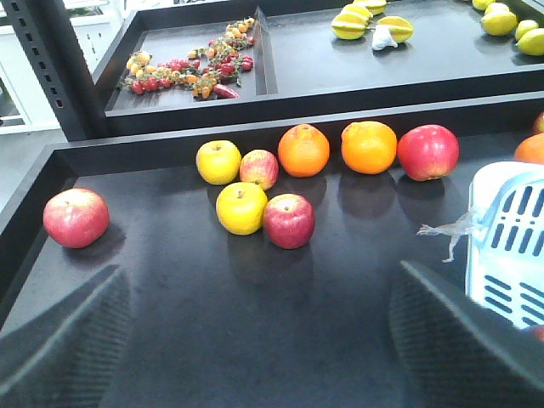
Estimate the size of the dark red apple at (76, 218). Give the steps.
Actual size: about 9.0 cm
Endpoints: (63, 191), (89, 244)
Size in the image = sqrt((89 - 63)^2 + (244 - 191)^2) = 59 px
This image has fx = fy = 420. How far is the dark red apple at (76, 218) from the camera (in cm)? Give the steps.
Distance = focal length * actual size / size in the image = 420 * 9.0 / 59 = 64.1 cm
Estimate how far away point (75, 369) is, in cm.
7.6
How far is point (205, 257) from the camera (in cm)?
62.8
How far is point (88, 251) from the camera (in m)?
0.661
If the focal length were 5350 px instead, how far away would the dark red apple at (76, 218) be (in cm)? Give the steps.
Distance = focal length * actual size / size in the image = 5350 * 9.0 / 59 = 816.1 cm
